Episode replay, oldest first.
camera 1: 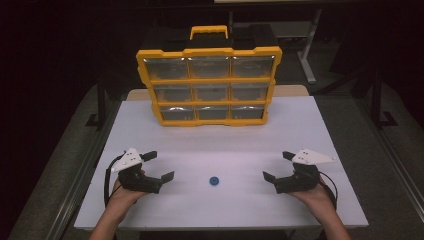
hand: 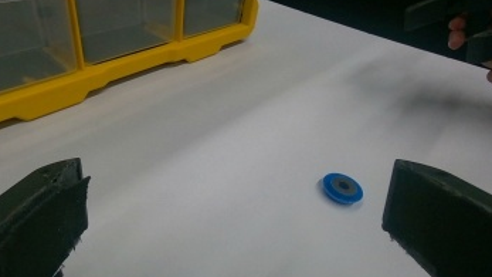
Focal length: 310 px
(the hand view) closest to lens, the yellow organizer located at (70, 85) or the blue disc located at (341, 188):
The blue disc
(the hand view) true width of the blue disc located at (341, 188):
3.0 cm
